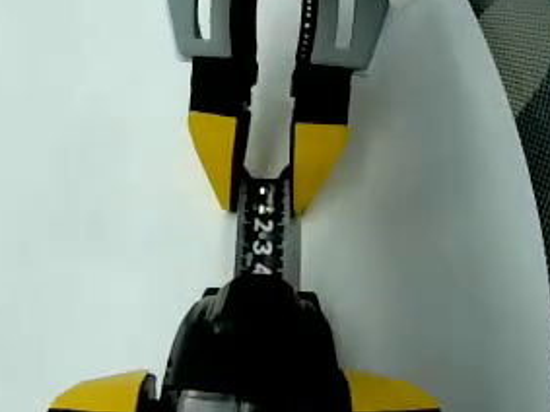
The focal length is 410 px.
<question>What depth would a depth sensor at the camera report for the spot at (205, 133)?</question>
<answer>Depth: 0.170 metres.</answer>
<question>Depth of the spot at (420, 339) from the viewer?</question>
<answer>Depth: 0.175 metres.</answer>
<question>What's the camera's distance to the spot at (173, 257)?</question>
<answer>Approximately 0.187 metres.</answer>
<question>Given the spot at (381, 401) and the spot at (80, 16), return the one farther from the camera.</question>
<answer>The spot at (80, 16) is more distant.</answer>
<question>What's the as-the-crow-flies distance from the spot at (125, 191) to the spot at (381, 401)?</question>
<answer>0.157 metres</answer>
